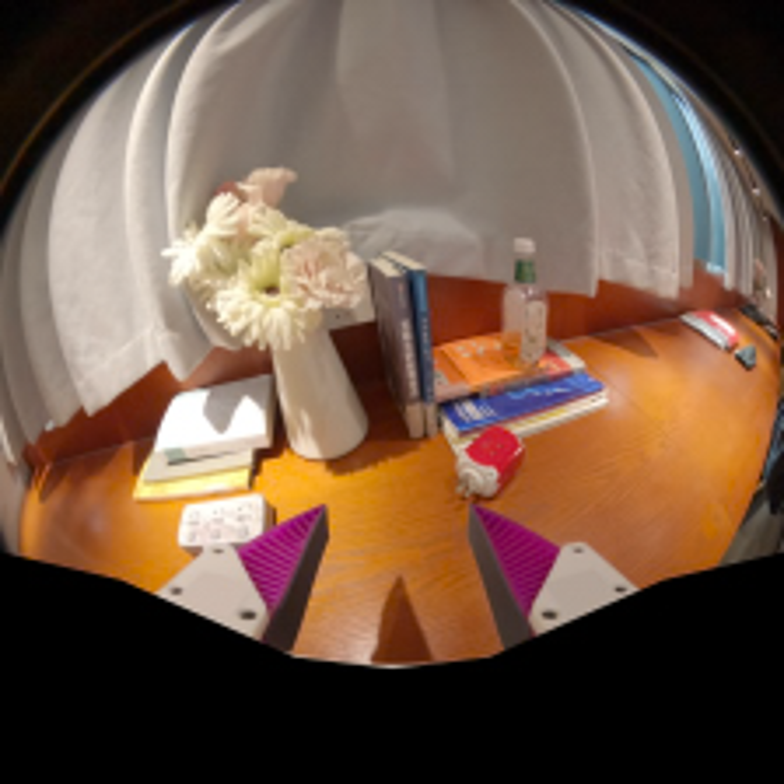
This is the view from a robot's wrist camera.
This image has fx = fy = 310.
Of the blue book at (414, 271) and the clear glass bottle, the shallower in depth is the blue book.
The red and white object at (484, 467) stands 6 cm high.
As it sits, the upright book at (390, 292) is 24 cm tall.
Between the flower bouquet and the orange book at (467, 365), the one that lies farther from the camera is the orange book.
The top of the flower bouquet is 38 cm above the table.
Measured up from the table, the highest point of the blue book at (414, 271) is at 24 cm.
